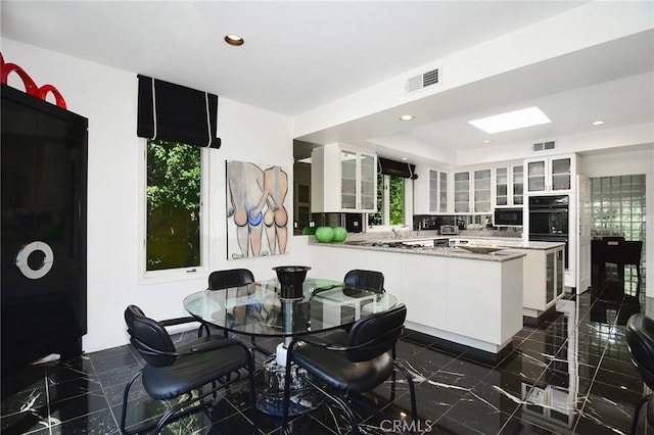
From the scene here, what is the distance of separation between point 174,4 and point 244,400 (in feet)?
9.02

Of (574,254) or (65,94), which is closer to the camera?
(65,94)

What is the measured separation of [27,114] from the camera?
7.24ft

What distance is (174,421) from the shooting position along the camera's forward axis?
1.92 meters

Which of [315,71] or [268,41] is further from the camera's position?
[315,71]

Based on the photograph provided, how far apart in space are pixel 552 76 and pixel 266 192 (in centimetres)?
314

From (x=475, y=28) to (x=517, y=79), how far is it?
555 mm

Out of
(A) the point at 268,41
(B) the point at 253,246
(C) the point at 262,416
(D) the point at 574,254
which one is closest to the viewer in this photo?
(C) the point at 262,416

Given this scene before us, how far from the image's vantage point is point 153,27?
2.34 m

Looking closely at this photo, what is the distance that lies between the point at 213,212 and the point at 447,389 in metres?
2.92

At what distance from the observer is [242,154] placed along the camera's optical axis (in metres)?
3.92

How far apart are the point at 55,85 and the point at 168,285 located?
82.1 inches

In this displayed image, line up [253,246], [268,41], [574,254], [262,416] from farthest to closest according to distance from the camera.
[574,254], [253,246], [268,41], [262,416]

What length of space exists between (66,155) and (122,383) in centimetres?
187

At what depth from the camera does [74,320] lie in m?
2.63

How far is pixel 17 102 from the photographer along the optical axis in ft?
6.98

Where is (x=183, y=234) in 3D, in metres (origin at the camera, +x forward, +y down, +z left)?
(3.58, 0.19, 1.64)

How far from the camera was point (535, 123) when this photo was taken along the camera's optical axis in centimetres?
467

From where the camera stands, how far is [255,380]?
7.99ft

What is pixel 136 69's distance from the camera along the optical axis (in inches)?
119

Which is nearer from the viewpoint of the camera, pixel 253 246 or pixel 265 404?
pixel 265 404

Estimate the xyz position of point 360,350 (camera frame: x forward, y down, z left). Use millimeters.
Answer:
(1646, 701, -175)

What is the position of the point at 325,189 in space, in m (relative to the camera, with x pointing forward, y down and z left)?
(4.60, -0.41, 0.02)
